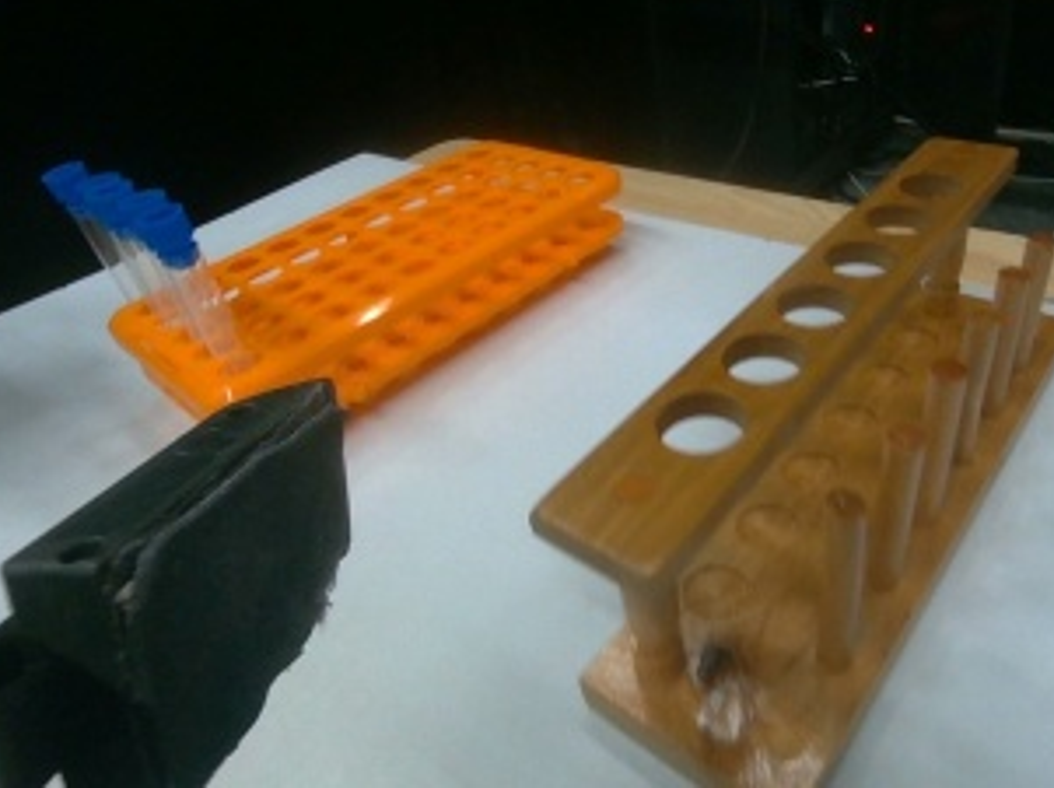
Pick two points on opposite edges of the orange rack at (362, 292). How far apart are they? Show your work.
Real span ≈ 23.9 cm
Edge pixels: (166, 390), (618, 183)
Span in the image = sqrt((618 - 166)^2 + (390 - 183)^2) = 497 px
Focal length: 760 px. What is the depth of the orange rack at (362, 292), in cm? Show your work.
Distance = focal length * real span / span in the image = 760 * 23.9 / 497 = 36.5 cm
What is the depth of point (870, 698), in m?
0.203
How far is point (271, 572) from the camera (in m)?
0.072
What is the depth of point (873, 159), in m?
2.008
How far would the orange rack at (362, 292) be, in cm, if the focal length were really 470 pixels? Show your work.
Distance = focal length * real span / span in the image = 470 * 23.9 / 497 = 22.6 cm
